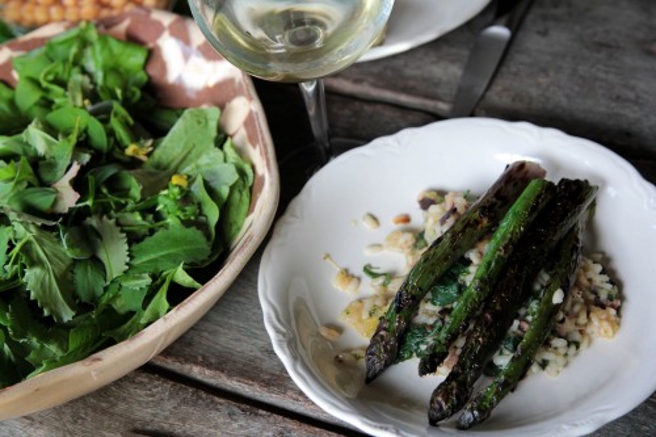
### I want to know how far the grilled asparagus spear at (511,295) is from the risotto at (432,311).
About 48 mm

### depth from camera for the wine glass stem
About 751 mm

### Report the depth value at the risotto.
About 670 mm

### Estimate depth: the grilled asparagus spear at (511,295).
About 644 mm

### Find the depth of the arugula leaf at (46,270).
About 669 mm

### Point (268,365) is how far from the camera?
About 696 mm

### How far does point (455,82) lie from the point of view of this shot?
About 843 mm

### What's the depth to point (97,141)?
About 747 mm

